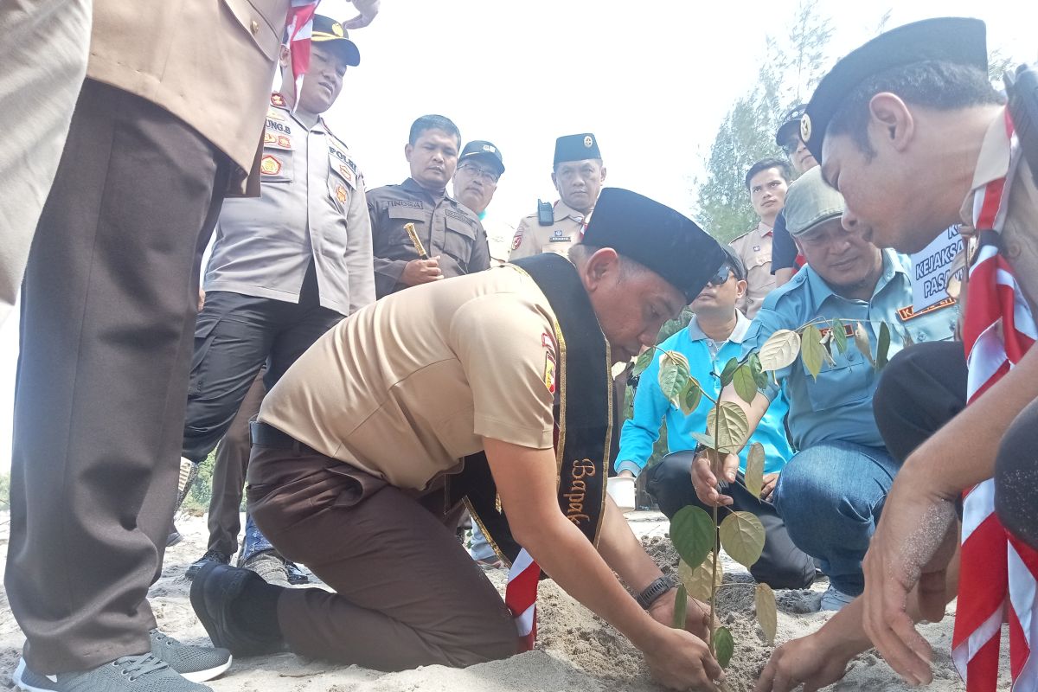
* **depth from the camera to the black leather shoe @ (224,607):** 223.2 cm.
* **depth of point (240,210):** 306.0 cm.
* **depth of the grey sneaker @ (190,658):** 203.1 cm.
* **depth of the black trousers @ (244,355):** 288.4 cm.
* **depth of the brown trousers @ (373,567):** 220.6 cm.
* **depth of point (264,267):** 298.4 cm.
